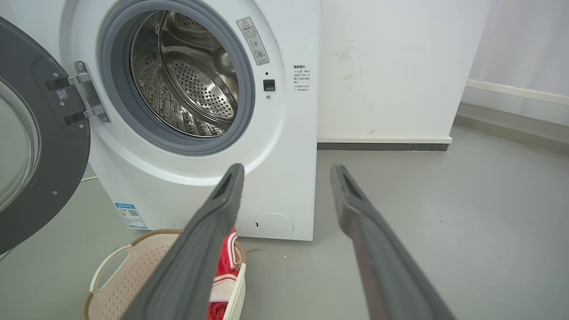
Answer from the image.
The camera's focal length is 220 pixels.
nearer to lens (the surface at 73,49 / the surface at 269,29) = surface at 269,29
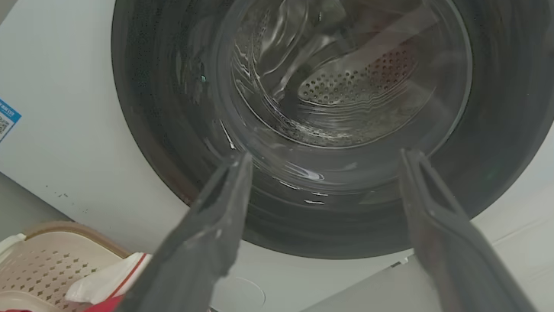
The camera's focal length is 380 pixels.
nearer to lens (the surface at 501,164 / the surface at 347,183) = surface at 501,164
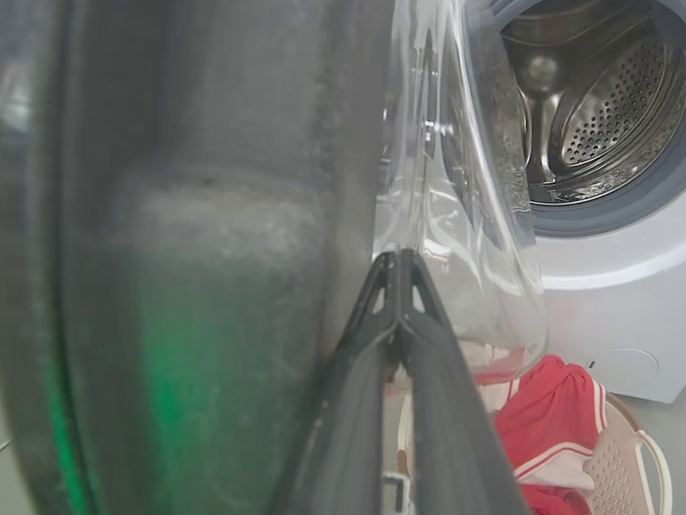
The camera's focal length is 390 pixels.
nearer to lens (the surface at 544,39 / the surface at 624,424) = surface at 624,424
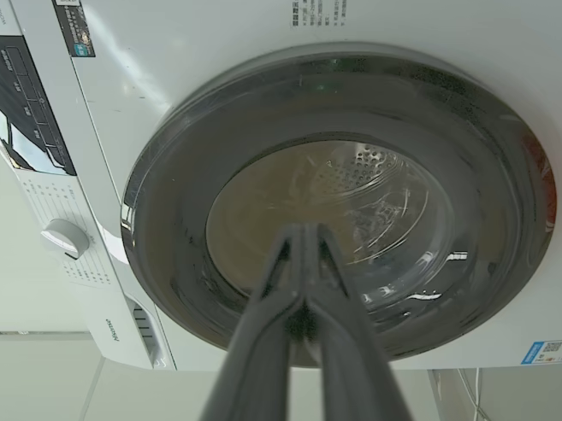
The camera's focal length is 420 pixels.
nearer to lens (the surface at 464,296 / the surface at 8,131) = surface at 8,131
